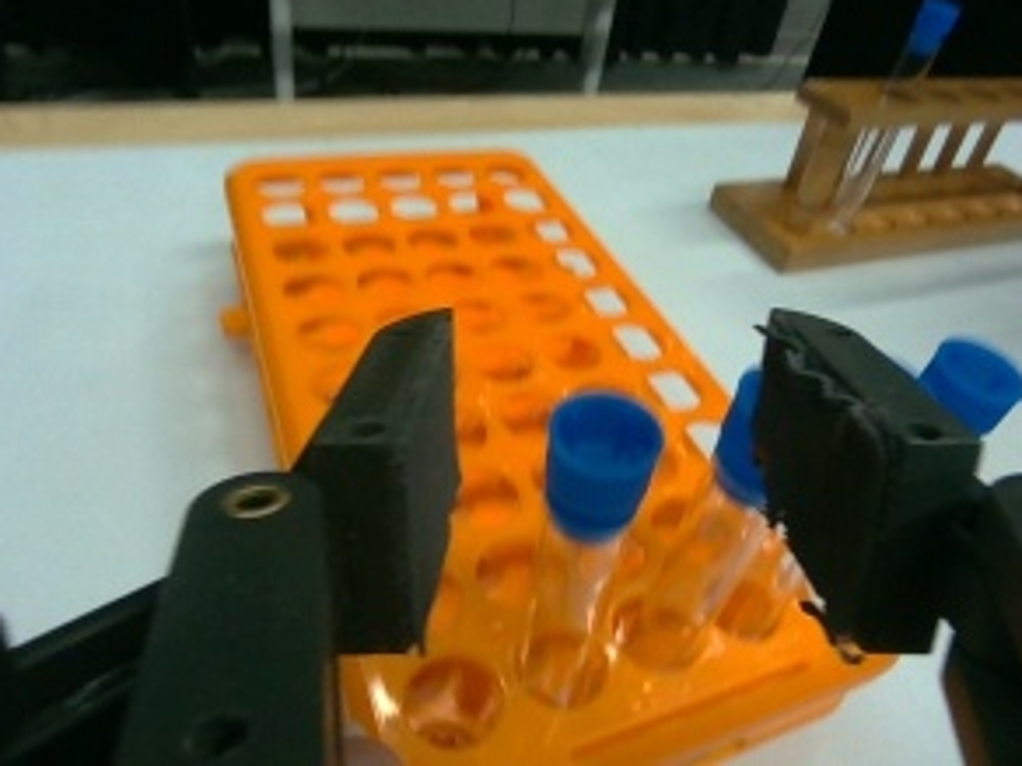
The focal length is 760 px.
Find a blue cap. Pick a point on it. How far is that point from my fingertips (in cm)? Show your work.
Where the fingertips would meet: at (603, 398), depth ~ 11.4 cm
Blue cap: at (603, 424), depth ~ 11.1 cm
Ahead = object depth - fingertip depth = 11.1 - 11.4 = -0.3 cm
Right of the fingertips ~ 0.0 cm
Down from the fingertips ~ 0.4 cm
Total distance = sqrt(ahead**2 + right**2 + down**2) = sqrt((-0.3)**2 + 0.0**2 + 0.4**2) = 0.5 cm
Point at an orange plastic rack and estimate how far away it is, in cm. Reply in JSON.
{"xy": [376, 236], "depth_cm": 26.4}
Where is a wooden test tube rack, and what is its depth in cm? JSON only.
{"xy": [950, 201], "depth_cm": 44.9}
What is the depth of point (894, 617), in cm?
7.7
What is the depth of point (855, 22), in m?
1.470
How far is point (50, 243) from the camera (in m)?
0.309
